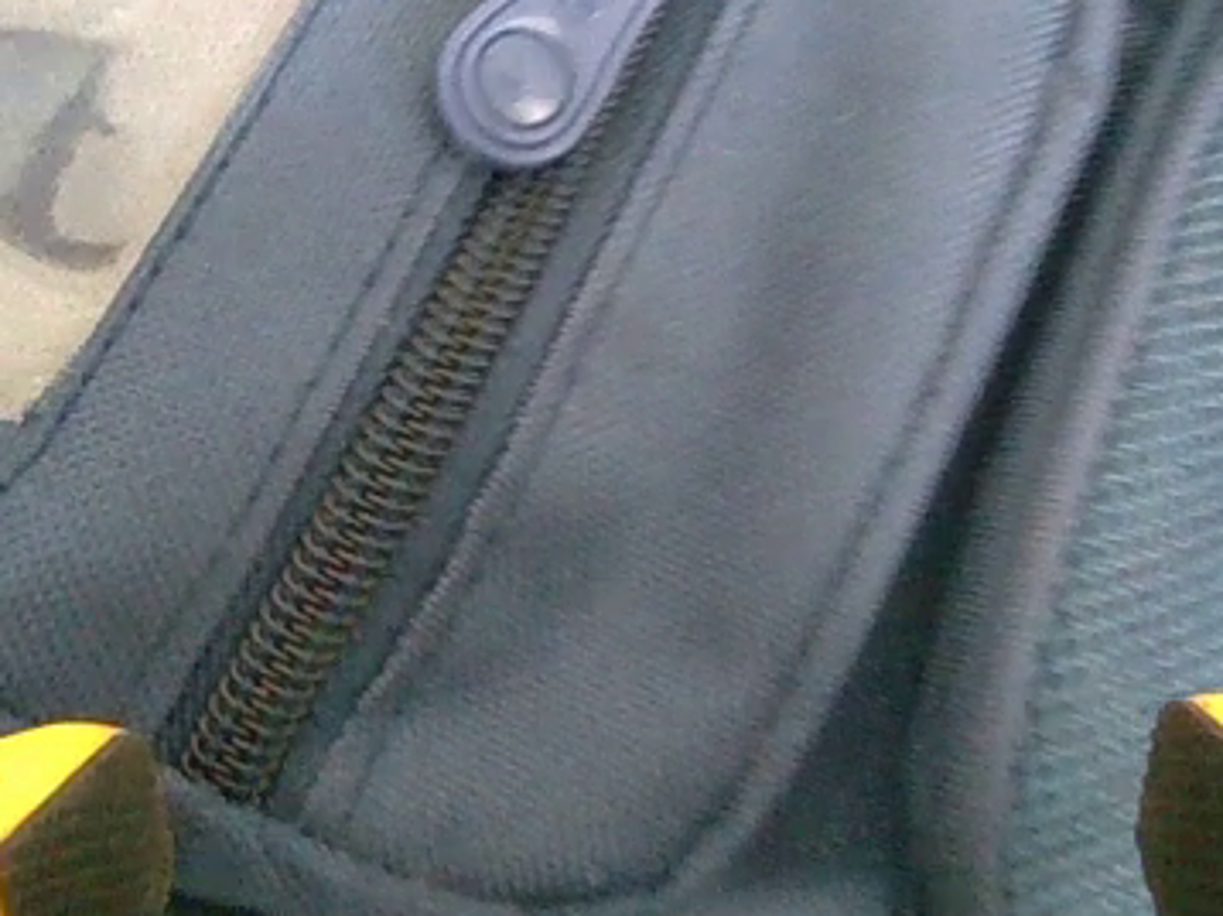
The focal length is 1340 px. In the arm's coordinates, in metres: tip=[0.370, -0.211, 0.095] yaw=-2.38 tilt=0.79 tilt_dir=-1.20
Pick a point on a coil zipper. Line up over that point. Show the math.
Coil zipper: at (370, 497)
Spot straight below the gripper: (548, 746)
Offset right in the image ≈ -0.016 m
Offset up in the image ≈ 0.021 m
Image right, in the arm's axes = (cos(yaw), sin(yaw)) = (cos(-2.38), sin(-2.38)) = (-0.724, -0.690)
Image up, in the arm's axes = (-sin(yaw), cos(yaw)) = (0.690, -0.724)
Move = offset right × image right + offset up × image up = -0.016 × (-0.724, -0.690) + 0.021 × (0.690, -0.724) = (0.026, -0.004) m
Target = tip + move = (0.370, -0.211) + (0.026, -0.004) = (0.396, -0.215) m
Distance to move = √(0.026² + (-0.004)²) = 0.026 m
Lined up to begin with (within 0.02 m)? 0.026 ≥ 0.02, so no
